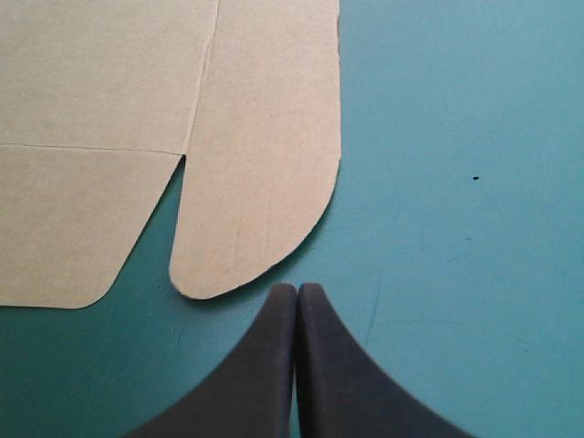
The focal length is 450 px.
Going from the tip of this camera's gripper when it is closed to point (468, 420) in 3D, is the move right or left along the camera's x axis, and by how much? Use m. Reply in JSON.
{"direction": "right", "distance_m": 0.082}

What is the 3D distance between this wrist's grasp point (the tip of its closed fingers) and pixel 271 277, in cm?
12.6

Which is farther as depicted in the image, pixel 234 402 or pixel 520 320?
pixel 520 320

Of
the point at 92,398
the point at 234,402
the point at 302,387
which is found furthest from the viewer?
the point at 92,398

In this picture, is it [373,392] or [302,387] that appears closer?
[373,392]

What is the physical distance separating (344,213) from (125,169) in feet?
0.456

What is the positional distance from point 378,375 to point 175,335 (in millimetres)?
179

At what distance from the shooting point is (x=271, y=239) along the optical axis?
25.8 centimetres

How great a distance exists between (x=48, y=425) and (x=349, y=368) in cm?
20.2

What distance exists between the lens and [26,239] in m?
0.262

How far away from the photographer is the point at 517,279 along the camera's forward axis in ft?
0.799

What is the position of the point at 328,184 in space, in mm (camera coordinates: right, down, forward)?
(22, -8, 274)

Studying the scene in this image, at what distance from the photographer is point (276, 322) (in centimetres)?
9.5

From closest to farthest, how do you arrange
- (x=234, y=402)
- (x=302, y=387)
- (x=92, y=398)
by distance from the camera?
(x=234, y=402)
(x=302, y=387)
(x=92, y=398)

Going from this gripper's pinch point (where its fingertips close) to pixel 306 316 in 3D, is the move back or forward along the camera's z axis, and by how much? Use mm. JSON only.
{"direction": "back", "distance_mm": 24}

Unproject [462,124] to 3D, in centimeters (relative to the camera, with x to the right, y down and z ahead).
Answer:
(11.0, -4.7, 29.2)

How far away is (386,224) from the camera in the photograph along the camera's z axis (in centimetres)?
26.1

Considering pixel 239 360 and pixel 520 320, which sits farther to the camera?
pixel 520 320

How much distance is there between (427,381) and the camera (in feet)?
0.725

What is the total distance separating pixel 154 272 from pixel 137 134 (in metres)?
0.097

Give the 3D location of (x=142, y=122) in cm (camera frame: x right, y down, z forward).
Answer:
(-9.8, -5.0, 30.0)

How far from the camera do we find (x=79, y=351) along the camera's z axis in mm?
233

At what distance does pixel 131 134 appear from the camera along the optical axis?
11.64 inches

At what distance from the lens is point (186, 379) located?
0.737 feet

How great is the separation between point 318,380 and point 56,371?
205mm

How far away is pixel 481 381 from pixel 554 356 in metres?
0.040

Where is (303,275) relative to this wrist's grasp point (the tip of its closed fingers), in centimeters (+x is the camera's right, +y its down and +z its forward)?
(0.5, 1.0, 12.6)
